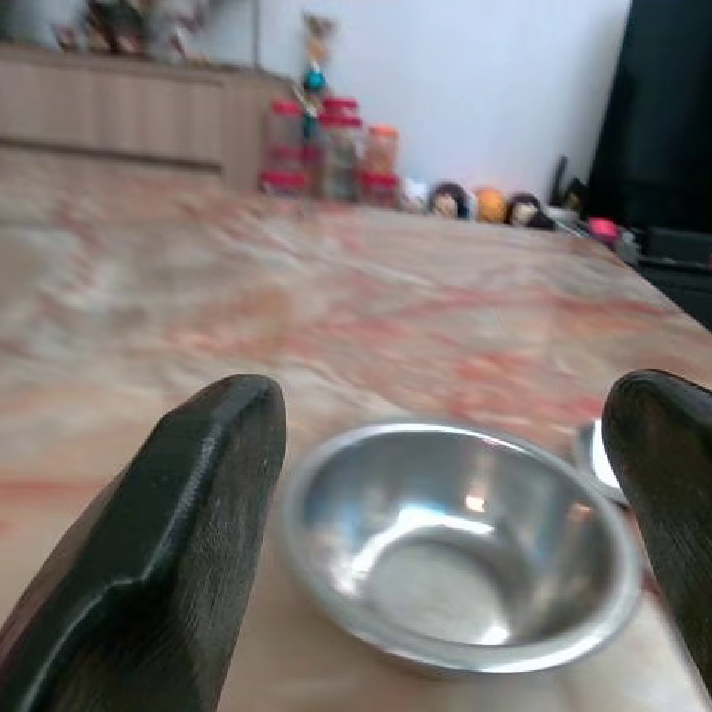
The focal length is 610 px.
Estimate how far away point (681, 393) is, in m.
0.085
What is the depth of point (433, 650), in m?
0.160
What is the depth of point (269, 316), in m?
0.463
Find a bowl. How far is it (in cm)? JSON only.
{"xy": [465, 542], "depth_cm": 25.0}
